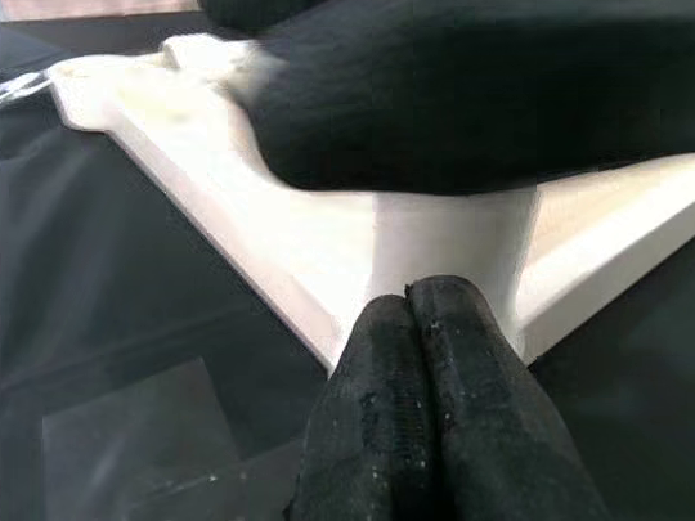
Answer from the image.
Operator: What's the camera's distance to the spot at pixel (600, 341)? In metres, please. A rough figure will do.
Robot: I'd estimate 0.20 m.
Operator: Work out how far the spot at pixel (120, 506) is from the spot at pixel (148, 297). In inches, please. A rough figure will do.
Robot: Somewhere around 3 in.
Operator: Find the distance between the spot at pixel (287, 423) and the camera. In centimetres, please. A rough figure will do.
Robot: Looks like 17 cm.
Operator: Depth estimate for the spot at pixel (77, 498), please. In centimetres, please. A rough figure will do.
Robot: Roughly 15 cm.
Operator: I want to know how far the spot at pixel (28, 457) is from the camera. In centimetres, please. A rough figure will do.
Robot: Depth: 16 cm.
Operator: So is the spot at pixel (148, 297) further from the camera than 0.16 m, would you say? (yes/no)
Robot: yes
